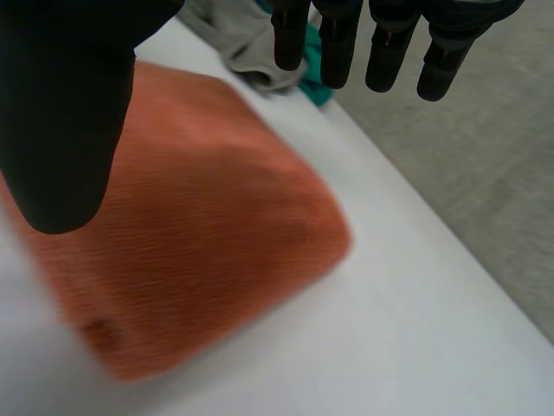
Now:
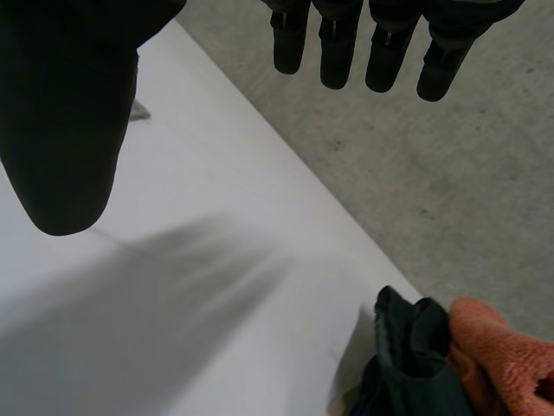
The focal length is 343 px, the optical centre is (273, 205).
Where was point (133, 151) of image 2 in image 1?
[408, 376]
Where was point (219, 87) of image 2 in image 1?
[421, 217]
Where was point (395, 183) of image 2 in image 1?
out of view
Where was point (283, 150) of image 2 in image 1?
[495, 292]
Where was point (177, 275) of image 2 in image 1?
out of view
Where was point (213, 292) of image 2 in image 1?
out of view
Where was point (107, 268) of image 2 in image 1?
out of view
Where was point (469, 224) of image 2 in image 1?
out of view
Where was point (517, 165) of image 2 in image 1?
out of view
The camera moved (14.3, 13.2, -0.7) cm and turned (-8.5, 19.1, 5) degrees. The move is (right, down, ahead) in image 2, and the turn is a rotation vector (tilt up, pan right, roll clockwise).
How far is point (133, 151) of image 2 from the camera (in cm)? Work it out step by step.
Match in image 1: (408, 376)
Lens distortion: small
Corrected for the turn = (408, 376) rotated by (8.5, -19.1, -5) degrees = (294, 301)
Disparity in x = 294 − 133 = 161 px
Pixels from centre = 294 − 273 = 21 px
Depth = (focal length × move right − pixels from centre × move ahead) ÷ disparity = (343 × 14.3 − 21 × (-0.7)) ÷ 161 = (4904.9 − (-14.7)) ÷ 161 = 4919.6 ÷ 161 = 30.6 cm
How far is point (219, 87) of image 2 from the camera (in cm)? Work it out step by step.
Match in image 1: (421, 217)
Lens distortion: small
Corrected for the turn = (421, 217) rotated by (8.5, -19.1, -5) degrees = (297, 159)
Disparity in x = 297 − 219 = 78 px
Pixels from centre = 297 − 273 = 24 px
Depth = (focal length × move right − pixels from centre × move ahead) ÷ disparity = (343 × 14.3 − 24 × (-0.7)) ÷ 78 = (4904.9 − (-16.8)) ÷ 78 = 4921.7 ÷ 78 = 63.1 cm
